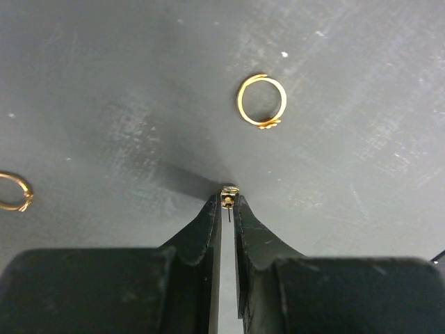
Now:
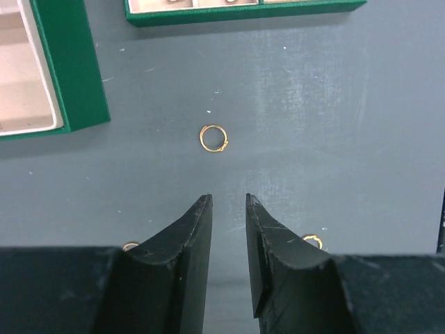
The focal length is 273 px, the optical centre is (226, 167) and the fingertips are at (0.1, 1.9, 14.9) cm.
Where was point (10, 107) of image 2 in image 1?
out of view
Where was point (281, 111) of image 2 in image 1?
[366, 125]
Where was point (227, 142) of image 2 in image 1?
[279, 119]
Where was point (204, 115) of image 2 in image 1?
[273, 55]
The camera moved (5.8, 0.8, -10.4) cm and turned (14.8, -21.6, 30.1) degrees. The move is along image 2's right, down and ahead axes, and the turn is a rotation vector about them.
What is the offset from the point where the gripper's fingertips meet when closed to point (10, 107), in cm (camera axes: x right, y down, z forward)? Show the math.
Same point in image 1: out of view, so can't triangulate
Depth by eye ≈ 20.9 cm
Right of the camera ≈ -16.8 cm
Down from the camera ≈ -4.7 cm
From the fingertips = (right, down, depth) − fingertips = (-16.8, -4.7, 20.9) − (0.1, 1.9, 14.9) = (-16.9, -6.6, 6.0) cm
Between the fingers? no
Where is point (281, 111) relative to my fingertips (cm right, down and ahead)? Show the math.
Same point in image 1: (366, 125)
Lens distortion: small
Corrected for the turn = (366, 125) rotated by (-14.8, 21.6, -30.1) degrees = (482, 80)
Parallax in x = 482 − 281 = 201 px
Pixels from centre = 482 − 226 = 256 px
Depth = (focal length × move right − pixels from centre × move ahead) / parallax = (273 × 5.8 − 256 × (-10.4)) / 201 = (1583.4 − (-2662.4)) / 201 = 4245.8 / 201 = 21.1 cm
Right of the camera = (x − centre x) × depth / focal length = (281 − 226) × 21.1 / 273 = 4.3 cm
Down from the camera = (y − centre y) × depth / focal length = (111 − 167) × 21.1 / 273 = -4.3 cm
From the fingertips = (right, down, depth) − fingertips = (4.3, -4.3, 21.1) − (0.1, 1.9, 14.9) = (4.2, -6.2, 6.2) cm
Between the fingers? no
